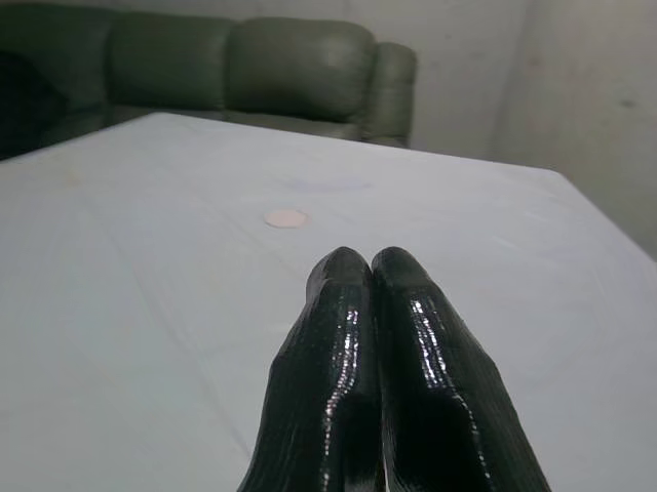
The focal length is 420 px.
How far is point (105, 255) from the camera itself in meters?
0.336

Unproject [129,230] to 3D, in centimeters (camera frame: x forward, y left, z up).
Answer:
(37.9, 17.8, 1.0)

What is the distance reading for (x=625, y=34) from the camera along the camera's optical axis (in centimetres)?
81.8

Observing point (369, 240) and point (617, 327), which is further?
point (369, 240)

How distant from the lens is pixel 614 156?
0.803 meters

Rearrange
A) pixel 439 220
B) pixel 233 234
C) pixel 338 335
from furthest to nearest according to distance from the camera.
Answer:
pixel 439 220 > pixel 233 234 > pixel 338 335

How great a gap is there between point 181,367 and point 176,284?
0.284ft

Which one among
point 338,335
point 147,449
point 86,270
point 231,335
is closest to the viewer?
point 338,335

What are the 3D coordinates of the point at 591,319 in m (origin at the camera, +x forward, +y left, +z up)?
(0.317, -0.203, -0.060)

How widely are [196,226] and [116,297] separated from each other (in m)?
0.122

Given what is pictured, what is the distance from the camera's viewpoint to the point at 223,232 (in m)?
0.391

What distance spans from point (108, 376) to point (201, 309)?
7.3 centimetres

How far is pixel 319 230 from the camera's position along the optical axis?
413 millimetres

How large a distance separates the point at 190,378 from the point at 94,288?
4.65 inches

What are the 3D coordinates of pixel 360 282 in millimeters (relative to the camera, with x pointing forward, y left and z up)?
(80, -7, -8)

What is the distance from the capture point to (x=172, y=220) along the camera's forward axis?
40.4 cm

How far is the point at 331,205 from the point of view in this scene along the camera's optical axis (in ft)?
1.554

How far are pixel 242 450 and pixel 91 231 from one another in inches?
10.49

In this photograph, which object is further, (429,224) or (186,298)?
(429,224)

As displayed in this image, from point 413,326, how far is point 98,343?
242 mm

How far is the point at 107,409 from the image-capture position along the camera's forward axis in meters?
0.210

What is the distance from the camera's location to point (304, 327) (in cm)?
6.9

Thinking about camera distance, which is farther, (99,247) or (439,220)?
(439,220)
